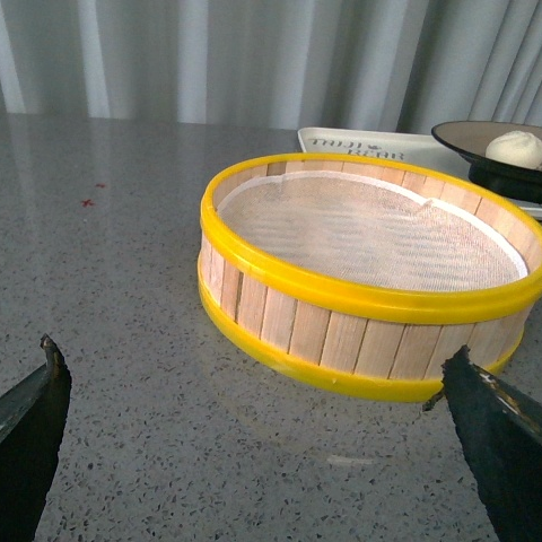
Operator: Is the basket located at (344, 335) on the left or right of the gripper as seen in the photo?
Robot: Right.
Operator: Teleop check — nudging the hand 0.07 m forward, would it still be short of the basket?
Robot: Yes.
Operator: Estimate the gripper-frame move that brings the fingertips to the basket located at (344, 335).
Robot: Right by 0.057 m, down by 0.067 m, forward by 0.101 m.
